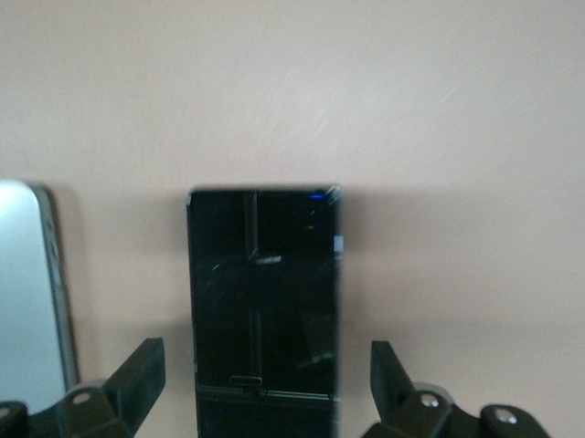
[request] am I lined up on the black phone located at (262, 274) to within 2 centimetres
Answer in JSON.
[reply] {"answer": false}
